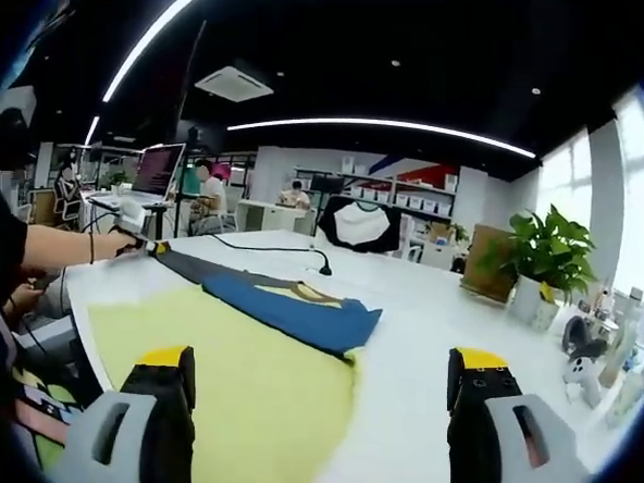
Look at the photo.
The yellow-green template at (237, 379) is how far from the camera in inches? Return JSON.
Answer:
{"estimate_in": 8.1}
distance from camera to the blue garment at (297, 313) in inches? Return JSON.
Answer:
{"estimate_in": 14.9}
What's the z-distance of the surface at (502, 320) from the camera in inches? Return JSON.
Answer:
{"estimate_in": 18.3}
From this vantage point, how far off is the surface at (379, 385) in inches? Return JSON.
Answer:
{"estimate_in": 9.2}
Looking at this photo, what's the depth of the surface at (270, 158) in inches? Return JSON.
Answer:
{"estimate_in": 247.7}
What is the depth value of the surface at (413, 248) in inches? Return JSON.
Answer:
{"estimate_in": 100.7}
